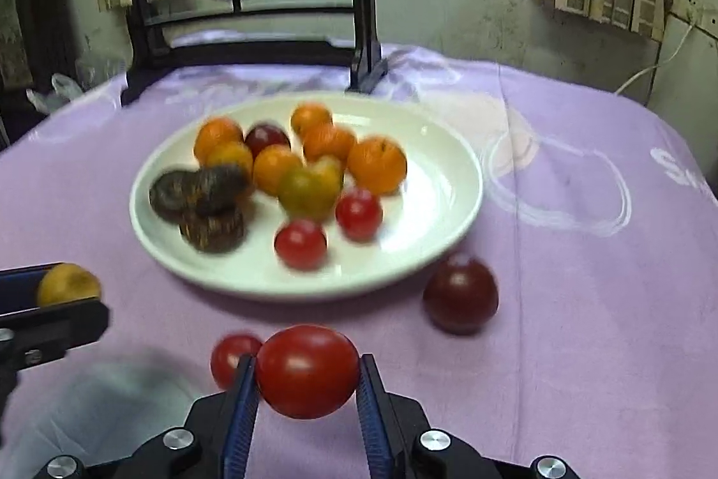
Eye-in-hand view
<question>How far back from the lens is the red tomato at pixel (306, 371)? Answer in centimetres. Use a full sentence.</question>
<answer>From where the picture was taken, the red tomato at pixel (306, 371) is about 10 cm away.</answer>
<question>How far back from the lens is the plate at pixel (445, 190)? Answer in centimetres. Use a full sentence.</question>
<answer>From where the picture was taken, the plate at pixel (445, 190) is about 27 cm away.</answer>
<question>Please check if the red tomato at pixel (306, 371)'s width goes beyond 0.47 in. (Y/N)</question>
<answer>Y</answer>
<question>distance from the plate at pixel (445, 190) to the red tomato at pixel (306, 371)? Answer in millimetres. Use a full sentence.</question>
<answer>The distance from the plate at pixel (445, 190) to the red tomato at pixel (306, 371) is 215 mm.</answer>
